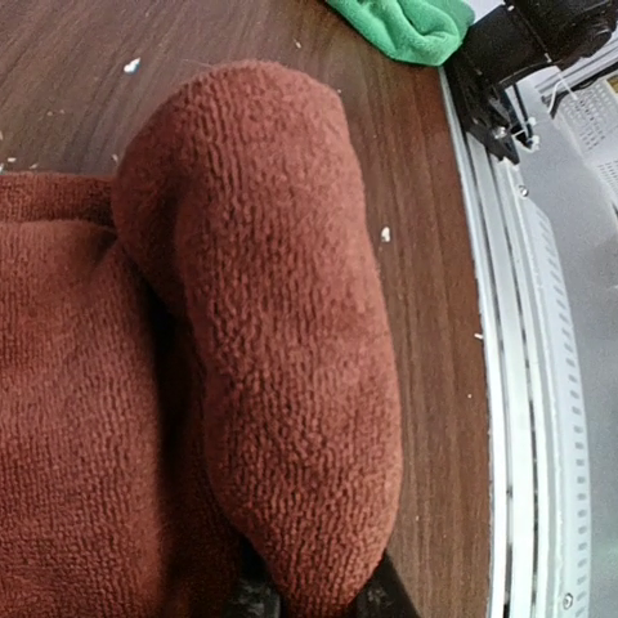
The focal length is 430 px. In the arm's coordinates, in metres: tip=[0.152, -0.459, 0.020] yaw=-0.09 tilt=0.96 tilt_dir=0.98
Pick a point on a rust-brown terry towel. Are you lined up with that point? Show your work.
Rust-brown terry towel: at (142, 372)
Going straight down, the gripper lands at: (280, 539)
Gap right in the picture ≈ -0.045 m
Gap up in the picture ≈ 0.034 m
Picture right, in the arm's axes = (cos(yaw), sin(yaw)) = (cos(-0.09), sin(-0.09)) = (0.996, -0.090)
Picture up, in the arm's axes = (-sin(yaw), cos(yaw)) = (0.090, 0.996)
Move = gap right * picture right + gap up * picture up = -0.045 * (0.996, -0.090) + 0.034 * (0.090, 0.996) = (-0.042, 0.038) m
Goal = tip + move = (0.152, -0.459) + (-0.042, 0.038) = (0.110, -0.421) m
Length of the move = sqrt((-0.042)^2 + 0.038^2) = 0.057 m
Lined up (within 0.02 m)? 0.057 >= 0.02, so no
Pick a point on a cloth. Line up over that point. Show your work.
Cloth: at (413, 31)
Going straight down, the gripper lands at: (280, 539)
Gap right in the picture ≈ 0.067 m
Gap up in the picture ≈ 0.264 m
Picture right, in the arm's axes = (cos(yaw), sin(yaw)) = (cos(-0.09), sin(-0.09)) = (0.996, -0.090)
Picture up, in the arm's axes = (-sin(yaw), cos(yaw)) = (0.090, 0.996)
Move = gap right * picture right + gap up * picture up = 0.067 * (0.996, -0.090) + 0.264 * (0.090, 0.996) = (0.090, 0.257) m
Goal = tip + move = (0.152, -0.459) + (0.090, 0.257) = (0.242, -0.202) m
Length of the move = sqrt(0.090^2 + 0.257^2) = 0.272 m
Lined up before the move (within 0.02 m)? 0.272 >= 0.02, so no
